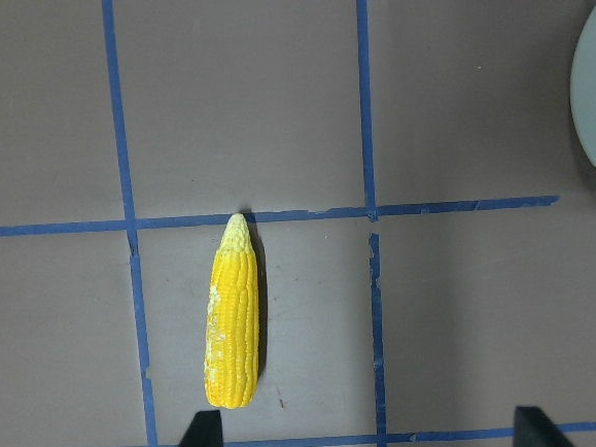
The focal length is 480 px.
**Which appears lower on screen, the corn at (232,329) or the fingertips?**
The fingertips

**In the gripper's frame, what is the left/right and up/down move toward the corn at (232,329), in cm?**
Left: 10.3 cm, down: 4.9 cm

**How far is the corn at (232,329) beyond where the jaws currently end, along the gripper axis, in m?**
0.278 m

